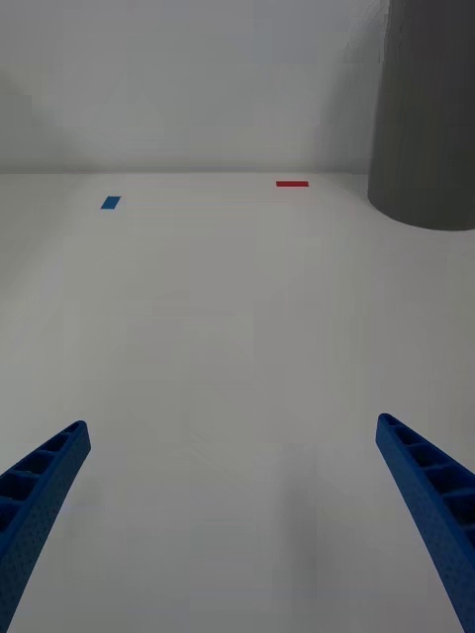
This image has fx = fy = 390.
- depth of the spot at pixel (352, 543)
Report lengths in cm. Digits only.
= 18.8
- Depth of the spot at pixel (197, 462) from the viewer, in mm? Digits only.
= 222
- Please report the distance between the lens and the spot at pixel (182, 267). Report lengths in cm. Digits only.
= 39.1
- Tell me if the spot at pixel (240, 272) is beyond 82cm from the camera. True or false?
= false
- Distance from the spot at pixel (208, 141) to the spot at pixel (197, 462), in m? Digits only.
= 0.477
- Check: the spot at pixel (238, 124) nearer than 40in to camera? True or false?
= true
